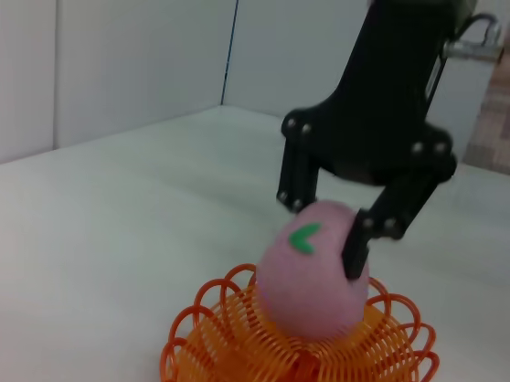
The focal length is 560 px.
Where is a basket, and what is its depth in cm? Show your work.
Location: (239, 379)
Edges: (163, 351), (430, 351)
Apparent size = 430 − 163 = 267 px
True size ≈ 13.9 cm
Depth = focal length × true size ÷ apparent size = 560 × 13.9 ÷ 267 = 29.2 cm
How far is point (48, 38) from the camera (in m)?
0.545
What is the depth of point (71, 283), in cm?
37.1
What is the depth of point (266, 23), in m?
0.823
